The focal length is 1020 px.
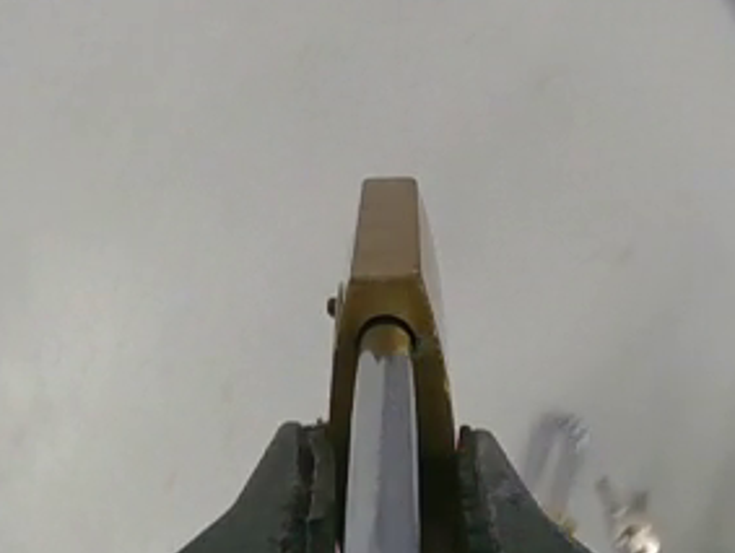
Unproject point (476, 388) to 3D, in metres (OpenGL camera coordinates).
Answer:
(0.048, -0.049, -0.440)

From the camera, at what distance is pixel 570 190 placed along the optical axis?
0.50 m

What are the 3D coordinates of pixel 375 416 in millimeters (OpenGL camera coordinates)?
(1, -16, -115)

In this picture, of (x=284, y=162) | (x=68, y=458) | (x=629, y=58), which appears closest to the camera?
(x=68, y=458)

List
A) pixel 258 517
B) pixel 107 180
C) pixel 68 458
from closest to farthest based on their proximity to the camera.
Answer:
pixel 258 517
pixel 68 458
pixel 107 180

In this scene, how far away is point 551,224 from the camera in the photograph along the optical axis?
484mm

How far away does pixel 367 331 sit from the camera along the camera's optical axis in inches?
5.01

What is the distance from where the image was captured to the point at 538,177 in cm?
48.4

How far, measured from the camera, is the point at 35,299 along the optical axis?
0.34 meters

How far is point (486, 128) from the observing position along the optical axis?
1.546ft

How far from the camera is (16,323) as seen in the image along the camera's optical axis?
33.5 cm

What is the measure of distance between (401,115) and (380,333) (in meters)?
0.33

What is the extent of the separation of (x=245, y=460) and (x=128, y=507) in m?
0.05

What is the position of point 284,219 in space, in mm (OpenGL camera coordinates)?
(-32, 22, -401)

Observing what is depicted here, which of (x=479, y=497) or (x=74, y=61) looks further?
(x=74, y=61)

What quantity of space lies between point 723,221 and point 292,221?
0.28 meters

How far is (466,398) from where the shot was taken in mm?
435

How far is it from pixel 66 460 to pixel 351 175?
163mm

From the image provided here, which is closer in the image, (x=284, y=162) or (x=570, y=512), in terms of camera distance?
(x=284, y=162)

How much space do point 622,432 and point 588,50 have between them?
194 millimetres

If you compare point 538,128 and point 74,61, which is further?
point 538,128

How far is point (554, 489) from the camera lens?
455 mm

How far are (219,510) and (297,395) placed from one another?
53 millimetres
